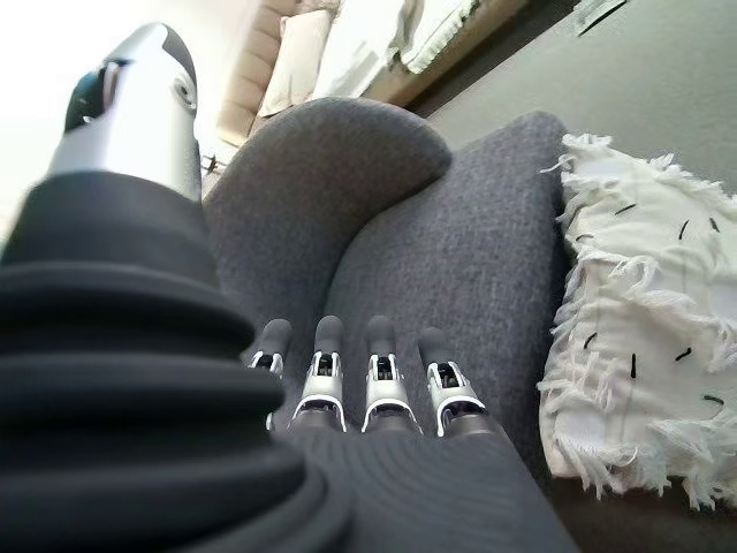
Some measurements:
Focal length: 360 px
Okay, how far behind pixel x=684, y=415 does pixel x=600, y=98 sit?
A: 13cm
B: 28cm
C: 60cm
C

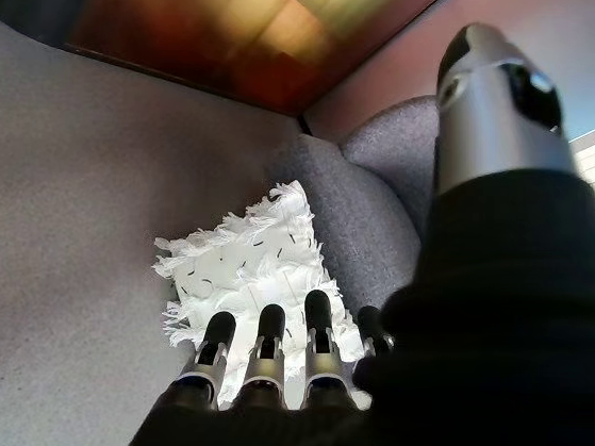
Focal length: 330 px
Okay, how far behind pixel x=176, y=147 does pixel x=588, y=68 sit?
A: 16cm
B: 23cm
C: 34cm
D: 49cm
A

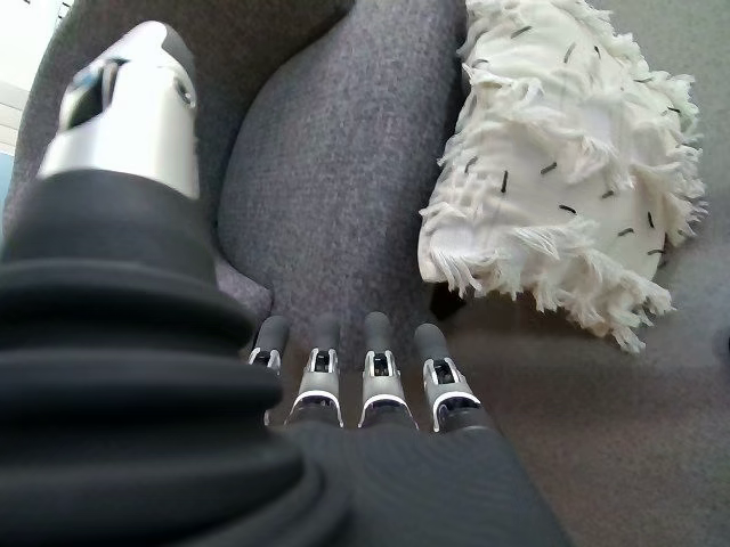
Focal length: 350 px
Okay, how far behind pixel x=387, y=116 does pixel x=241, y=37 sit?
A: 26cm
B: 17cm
A

